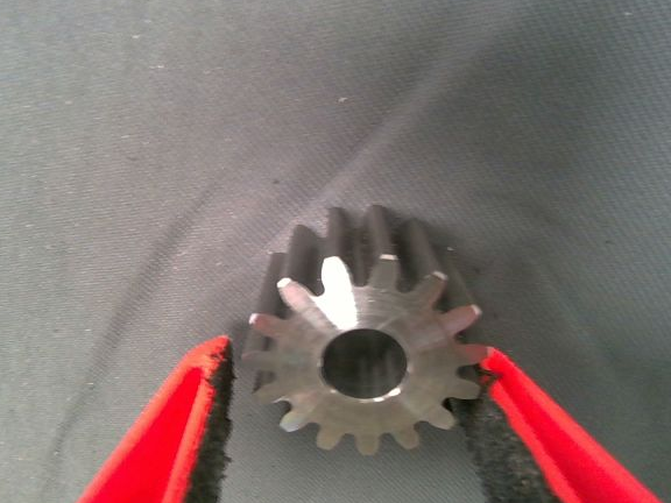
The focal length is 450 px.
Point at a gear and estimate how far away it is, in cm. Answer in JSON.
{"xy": [380, 358], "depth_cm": 8.3}
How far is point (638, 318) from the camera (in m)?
0.100
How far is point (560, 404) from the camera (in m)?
0.108
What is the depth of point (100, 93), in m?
0.088
